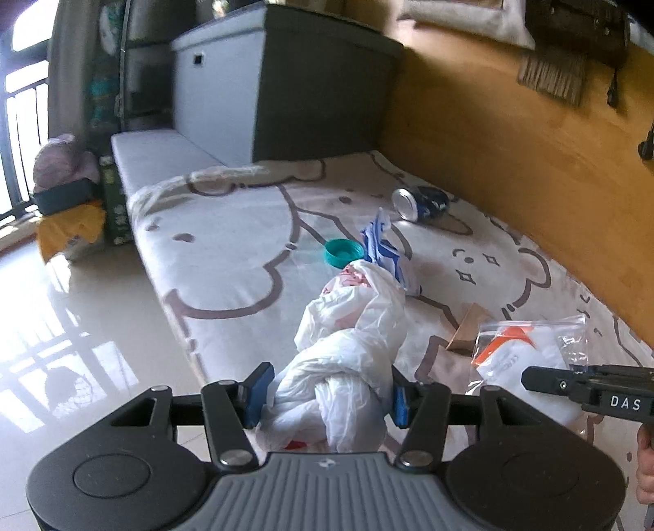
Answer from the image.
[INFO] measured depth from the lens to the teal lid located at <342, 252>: 402 mm
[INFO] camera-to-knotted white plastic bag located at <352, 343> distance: 120 mm
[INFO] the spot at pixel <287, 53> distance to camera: 418 mm
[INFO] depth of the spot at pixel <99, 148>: 1075 mm
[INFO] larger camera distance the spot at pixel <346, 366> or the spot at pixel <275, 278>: the spot at pixel <275, 278>
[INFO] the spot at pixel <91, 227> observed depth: 1001 mm
